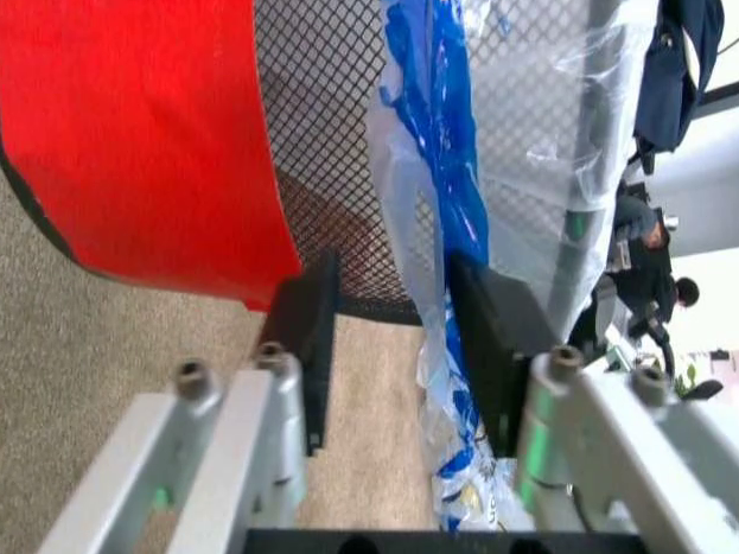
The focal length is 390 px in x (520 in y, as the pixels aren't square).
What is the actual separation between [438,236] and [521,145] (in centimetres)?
3.3

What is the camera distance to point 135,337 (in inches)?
14.28

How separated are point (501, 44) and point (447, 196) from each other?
35 millimetres

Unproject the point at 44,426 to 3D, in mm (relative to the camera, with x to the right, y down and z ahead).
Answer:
(-250, 86, 291)

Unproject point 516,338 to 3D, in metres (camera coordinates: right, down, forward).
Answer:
(0.033, 0.010, 0.088)

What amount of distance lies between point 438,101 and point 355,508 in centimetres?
62.9

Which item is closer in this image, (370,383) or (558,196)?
(558,196)

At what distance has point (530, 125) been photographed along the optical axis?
0.382ft

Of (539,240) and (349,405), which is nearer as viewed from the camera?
(539,240)

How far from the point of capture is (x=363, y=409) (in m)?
0.70

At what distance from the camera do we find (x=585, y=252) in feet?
0.41

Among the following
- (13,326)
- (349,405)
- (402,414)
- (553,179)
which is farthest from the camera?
(402,414)

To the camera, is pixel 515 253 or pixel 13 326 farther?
pixel 13 326

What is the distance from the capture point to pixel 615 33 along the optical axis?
9.9cm

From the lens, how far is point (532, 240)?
0.13 meters

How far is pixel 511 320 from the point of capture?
9.3 centimetres

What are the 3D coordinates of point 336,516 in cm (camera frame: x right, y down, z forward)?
(-5.1, 27.8, 59.5)

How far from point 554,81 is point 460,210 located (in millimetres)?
37

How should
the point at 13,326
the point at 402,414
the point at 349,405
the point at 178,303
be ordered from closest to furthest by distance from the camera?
the point at 13,326 < the point at 178,303 < the point at 349,405 < the point at 402,414

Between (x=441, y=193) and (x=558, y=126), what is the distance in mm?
38

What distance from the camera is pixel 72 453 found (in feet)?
1.00

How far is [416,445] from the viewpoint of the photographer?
86.5cm

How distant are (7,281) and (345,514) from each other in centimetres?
49.6
